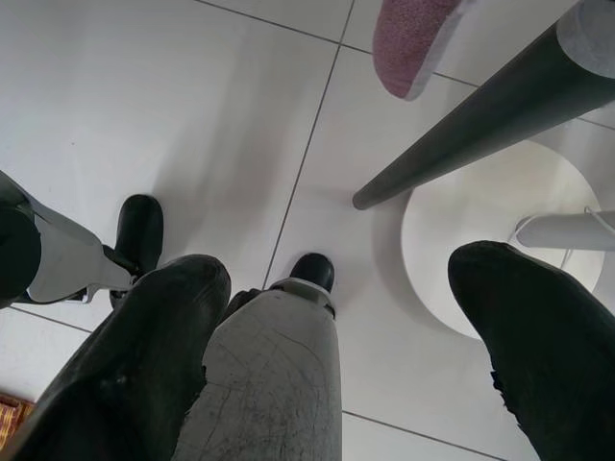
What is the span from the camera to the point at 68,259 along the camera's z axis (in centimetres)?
35.4

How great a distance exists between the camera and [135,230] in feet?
1.96

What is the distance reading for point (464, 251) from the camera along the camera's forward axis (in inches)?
3.89

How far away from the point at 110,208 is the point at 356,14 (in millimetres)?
497

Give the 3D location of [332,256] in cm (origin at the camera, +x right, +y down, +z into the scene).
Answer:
(3.9, 5.4, 61.3)

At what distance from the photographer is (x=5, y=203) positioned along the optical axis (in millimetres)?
283

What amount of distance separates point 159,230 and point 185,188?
0.253 ft

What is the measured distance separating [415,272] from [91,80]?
0.59 meters

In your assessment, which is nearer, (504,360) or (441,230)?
(504,360)

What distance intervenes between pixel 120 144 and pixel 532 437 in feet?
2.16

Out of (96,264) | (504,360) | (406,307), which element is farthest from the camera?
(406,307)

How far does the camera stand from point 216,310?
94 mm

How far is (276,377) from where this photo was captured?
121 mm

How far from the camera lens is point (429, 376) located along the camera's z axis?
61.3 centimetres

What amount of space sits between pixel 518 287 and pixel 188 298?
65 millimetres

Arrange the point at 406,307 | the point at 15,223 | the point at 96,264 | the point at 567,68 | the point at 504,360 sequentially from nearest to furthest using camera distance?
the point at 504,360 → the point at 567,68 → the point at 15,223 → the point at 96,264 → the point at 406,307

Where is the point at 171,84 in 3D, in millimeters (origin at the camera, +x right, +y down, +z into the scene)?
(-219, -220, 618)

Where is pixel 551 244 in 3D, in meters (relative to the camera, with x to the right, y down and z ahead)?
(0.310, 0.028, 0.494)

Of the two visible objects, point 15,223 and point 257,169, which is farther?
point 257,169

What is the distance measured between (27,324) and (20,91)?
36.9 centimetres

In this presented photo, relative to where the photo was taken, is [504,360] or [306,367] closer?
[504,360]

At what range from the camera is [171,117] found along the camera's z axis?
0.61 meters

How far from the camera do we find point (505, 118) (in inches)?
5.57
